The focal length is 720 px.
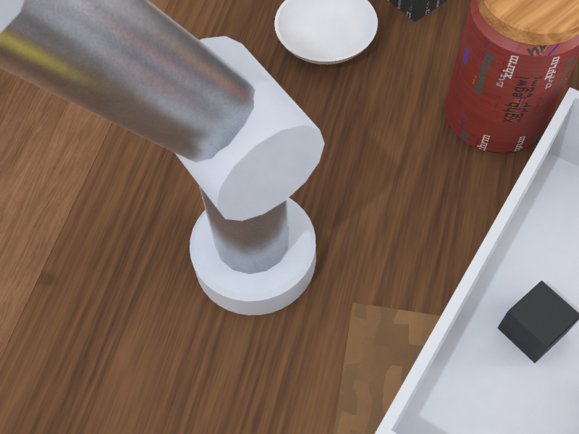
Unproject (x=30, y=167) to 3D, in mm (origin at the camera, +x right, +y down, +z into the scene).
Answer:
(-519, -100, 1450)

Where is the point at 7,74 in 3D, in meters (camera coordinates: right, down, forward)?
(-0.613, -0.311, 1.572)

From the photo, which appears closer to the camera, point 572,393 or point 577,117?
point 572,393

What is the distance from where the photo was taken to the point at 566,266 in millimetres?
548

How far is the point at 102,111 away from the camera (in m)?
0.31

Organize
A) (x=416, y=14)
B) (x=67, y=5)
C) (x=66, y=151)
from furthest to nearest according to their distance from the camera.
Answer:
(x=66, y=151), (x=416, y=14), (x=67, y=5)

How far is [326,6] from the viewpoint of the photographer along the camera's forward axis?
2.233ft

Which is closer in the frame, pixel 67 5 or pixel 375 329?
pixel 67 5

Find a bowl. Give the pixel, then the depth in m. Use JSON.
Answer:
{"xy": [326, 29], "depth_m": 0.673}

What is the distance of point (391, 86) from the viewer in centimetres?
64.3

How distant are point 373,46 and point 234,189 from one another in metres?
0.33

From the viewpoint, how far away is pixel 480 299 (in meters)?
0.54

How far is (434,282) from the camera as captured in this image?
54.9 centimetres

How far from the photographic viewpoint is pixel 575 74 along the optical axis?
643mm

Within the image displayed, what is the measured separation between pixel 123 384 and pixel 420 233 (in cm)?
25.2

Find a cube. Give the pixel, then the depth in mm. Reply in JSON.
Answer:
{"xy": [538, 321], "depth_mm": 490}

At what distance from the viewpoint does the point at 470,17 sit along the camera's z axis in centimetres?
51.9

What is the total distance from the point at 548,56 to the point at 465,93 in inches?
3.22

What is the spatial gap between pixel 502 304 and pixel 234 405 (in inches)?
8.25
